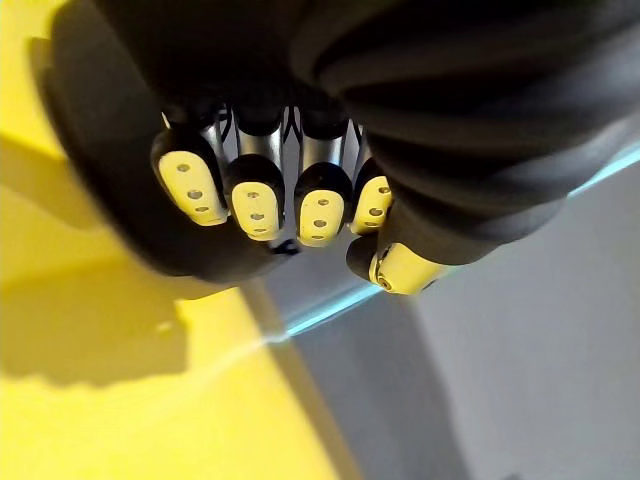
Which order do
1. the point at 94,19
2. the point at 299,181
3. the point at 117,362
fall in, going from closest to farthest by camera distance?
the point at 299,181, the point at 117,362, the point at 94,19

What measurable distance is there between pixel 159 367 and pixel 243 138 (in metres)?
0.113

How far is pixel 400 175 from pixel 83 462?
0.130 meters

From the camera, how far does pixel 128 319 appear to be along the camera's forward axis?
0.142 meters

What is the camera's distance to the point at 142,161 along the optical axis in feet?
0.563

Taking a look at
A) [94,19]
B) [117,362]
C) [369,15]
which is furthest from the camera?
[94,19]

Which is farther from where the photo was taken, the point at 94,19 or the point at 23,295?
the point at 94,19

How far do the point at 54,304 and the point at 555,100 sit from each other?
16.5 cm

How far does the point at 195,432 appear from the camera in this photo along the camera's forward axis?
0.139 metres

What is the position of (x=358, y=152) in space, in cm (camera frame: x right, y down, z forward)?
(1.0, -3.2, 9.8)

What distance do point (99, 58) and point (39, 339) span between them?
0.490 feet

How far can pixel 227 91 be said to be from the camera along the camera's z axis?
0.242ft

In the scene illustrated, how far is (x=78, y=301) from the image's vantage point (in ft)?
0.419

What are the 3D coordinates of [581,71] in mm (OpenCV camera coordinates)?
(39, -27, 46)

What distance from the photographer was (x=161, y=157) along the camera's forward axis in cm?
8.6

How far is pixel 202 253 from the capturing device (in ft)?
0.609

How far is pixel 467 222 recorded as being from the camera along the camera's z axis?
6.6cm

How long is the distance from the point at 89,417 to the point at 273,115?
0.122 meters

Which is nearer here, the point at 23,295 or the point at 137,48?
the point at 137,48

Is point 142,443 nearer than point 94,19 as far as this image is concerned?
Yes

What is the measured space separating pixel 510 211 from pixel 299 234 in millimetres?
75

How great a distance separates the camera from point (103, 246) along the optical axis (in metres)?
0.153

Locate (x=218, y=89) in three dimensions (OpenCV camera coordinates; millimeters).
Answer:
(-26, -39, 73)
